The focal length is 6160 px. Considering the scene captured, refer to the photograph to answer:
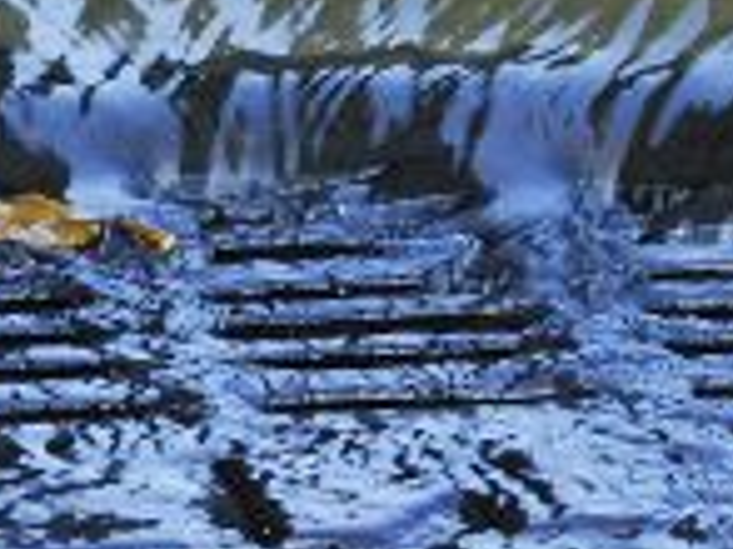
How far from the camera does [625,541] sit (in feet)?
11.2

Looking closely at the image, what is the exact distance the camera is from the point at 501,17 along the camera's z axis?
4506mm

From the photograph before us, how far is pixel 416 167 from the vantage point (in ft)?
13.9

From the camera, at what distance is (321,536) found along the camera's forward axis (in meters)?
3.43

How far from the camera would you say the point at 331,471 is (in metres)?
3.55

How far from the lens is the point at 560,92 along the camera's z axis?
4351 millimetres

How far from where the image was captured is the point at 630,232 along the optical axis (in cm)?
410

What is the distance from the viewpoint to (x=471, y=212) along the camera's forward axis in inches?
164
